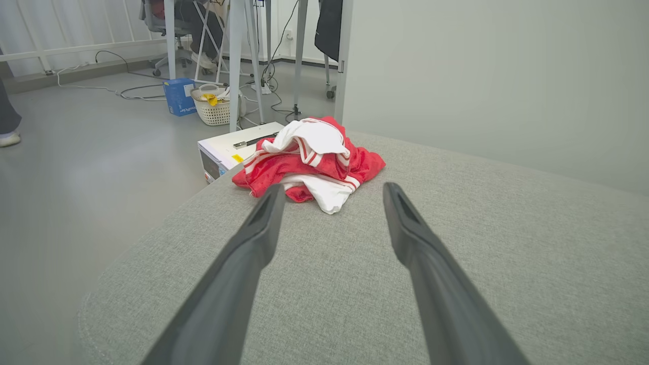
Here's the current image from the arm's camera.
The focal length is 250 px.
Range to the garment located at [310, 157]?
Approx. 28.6 cm.
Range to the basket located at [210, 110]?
Approx. 120.4 cm.
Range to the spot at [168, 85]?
Approx. 128.2 cm.
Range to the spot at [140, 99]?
Approx. 165.4 cm.
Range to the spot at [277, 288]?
Approx. 21.5 cm.
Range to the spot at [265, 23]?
Approx. 206.4 cm.
